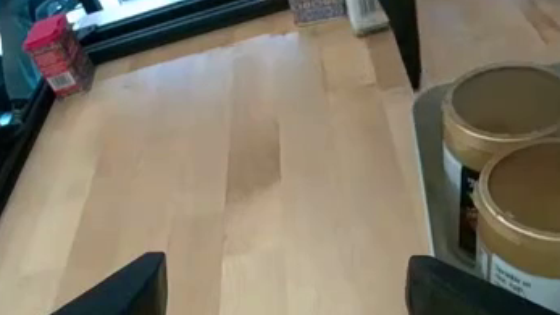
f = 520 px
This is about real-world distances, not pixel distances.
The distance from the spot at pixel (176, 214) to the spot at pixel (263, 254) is 10 centimetres.
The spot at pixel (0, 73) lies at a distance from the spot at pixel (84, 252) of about 241 centimetres.
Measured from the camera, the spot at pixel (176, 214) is 43 centimetres away.
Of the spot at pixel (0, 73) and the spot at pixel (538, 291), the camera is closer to the spot at pixel (538, 291).
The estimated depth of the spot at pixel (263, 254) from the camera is 37 centimetres.
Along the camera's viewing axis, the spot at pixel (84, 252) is 42 centimetres out.
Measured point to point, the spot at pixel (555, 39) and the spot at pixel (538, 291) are 31 centimetres apart.
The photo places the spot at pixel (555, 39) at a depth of 47 centimetres.
